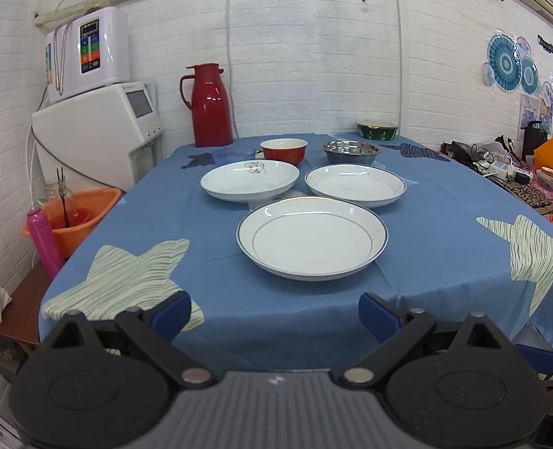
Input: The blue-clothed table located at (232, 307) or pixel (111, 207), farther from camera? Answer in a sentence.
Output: When the blue-clothed table located at (232, 307) and pixel (111, 207) are compared by camera distance, the farther is pixel (111, 207).
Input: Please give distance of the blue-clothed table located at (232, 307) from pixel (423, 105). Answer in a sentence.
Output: From the blue-clothed table located at (232, 307) to pixel (423, 105) it is 117.2 cm.
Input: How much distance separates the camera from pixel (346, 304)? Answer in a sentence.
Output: In camera coordinates, pixel (346, 304) has a depth of 25.4 cm.
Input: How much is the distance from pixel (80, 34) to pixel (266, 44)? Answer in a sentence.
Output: The Euclidean distance from pixel (80, 34) to pixel (266, 44) measures 67.8 cm.
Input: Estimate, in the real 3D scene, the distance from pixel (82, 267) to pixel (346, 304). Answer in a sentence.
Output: In the real scene, pixel (82, 267) and pixel (346, 304) are separated by 34.9 cm, point to point.
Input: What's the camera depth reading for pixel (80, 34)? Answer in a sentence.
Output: Pixel (80, 34) is at a depth of 57.4 cm.
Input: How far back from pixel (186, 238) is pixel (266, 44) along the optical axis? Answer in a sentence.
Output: The distance from the camera to pixel (266, 44) minus the distance to pixel (186, 238) comes out to 48.8 cm.
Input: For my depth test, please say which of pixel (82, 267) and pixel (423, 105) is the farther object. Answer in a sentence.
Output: Between pixel (82, 267) and pixel (423, 105), the one lying at greater depth is pixel (423, 105).
